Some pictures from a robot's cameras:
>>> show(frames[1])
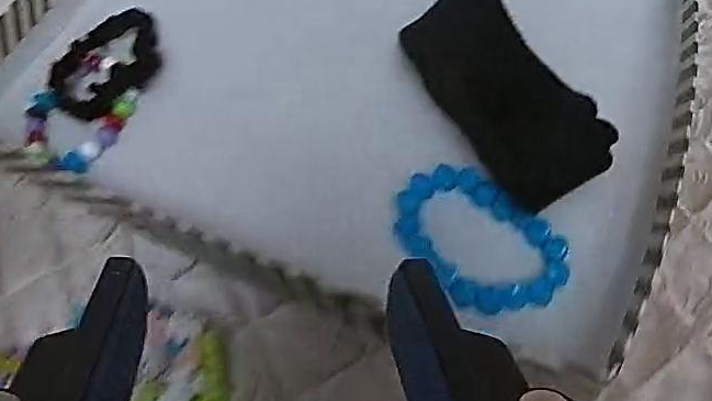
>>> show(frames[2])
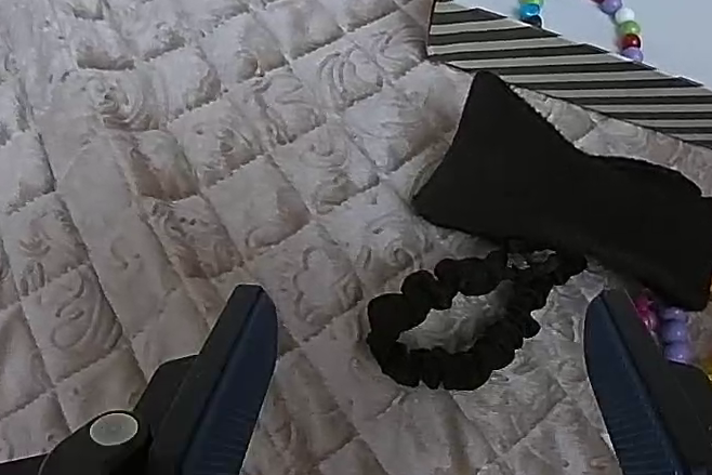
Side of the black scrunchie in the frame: right.
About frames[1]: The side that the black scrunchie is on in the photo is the left.
